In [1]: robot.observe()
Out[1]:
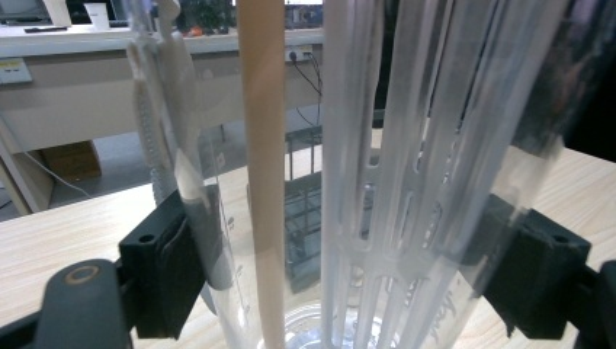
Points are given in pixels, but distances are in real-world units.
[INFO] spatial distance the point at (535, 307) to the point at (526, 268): 0.009 m
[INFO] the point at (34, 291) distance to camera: 0.270 m
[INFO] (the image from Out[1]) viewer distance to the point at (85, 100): 1.293 m
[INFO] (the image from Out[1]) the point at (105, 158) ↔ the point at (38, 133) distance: 0.611 m
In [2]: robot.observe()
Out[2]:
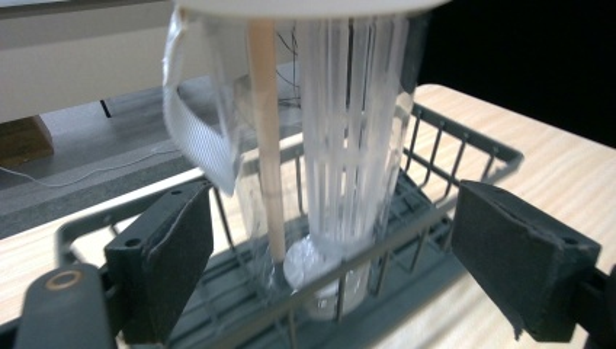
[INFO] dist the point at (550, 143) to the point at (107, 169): 1.578 m
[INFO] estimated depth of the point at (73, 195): 1.277 m
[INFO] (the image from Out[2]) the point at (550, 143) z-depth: 0.385 m
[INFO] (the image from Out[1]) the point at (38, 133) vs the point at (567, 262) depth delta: 1.213 m
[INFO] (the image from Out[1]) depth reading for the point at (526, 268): 0.071 m
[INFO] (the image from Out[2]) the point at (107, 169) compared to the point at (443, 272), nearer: the point at (443, 272)
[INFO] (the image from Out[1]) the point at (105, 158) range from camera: 1.875 m
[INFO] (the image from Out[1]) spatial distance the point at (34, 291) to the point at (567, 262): 0.365 m
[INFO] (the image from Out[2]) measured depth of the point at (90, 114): 1.831 m
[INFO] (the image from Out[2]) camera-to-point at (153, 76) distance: 1.301 m
